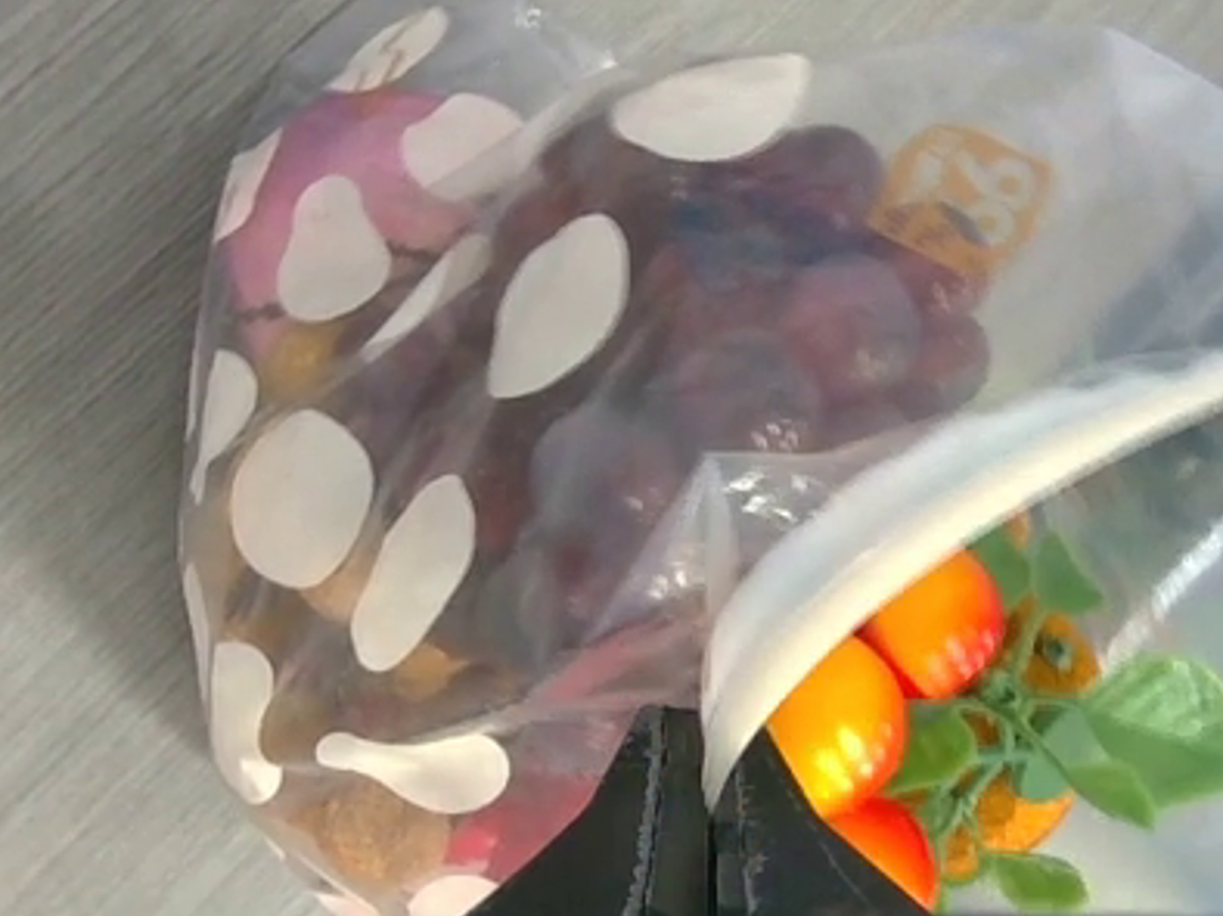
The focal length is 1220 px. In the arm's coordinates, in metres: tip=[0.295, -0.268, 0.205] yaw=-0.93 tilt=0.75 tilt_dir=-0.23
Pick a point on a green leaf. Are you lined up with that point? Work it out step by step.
Green leaf: pixel (1159, 715)
Going straight down, the gripper lands at: (248, 390)
Offset right in the picture ≈ 0.090 m
Offset up in the picture ≈ -0.026 m
Picture right, in the arm's axes = (cos(yaw), sin(yaw)) = (cos(-0.93), sin(-0.93)) = (0.598, -0.802)
Picture up, in the arm's axes = (-sin(yaw), cos(yaw)) = (0.802, 0.598)
Move = offset right × picture right + offset up × picture up = 0.090 × (0.598, -0.802) + (-0.026) × (0.802, 0.598) = (0.033, -0.088) m
New position = tip + move = (0.295, -0.268) + (0.033, -0.088) = (0.328, -0.356) m
Length of the move = √(0.033² + (-0.088)²) = 0.094 m
Lined up (within 0.02 m)? 0.094 ≥ 0.02, so no
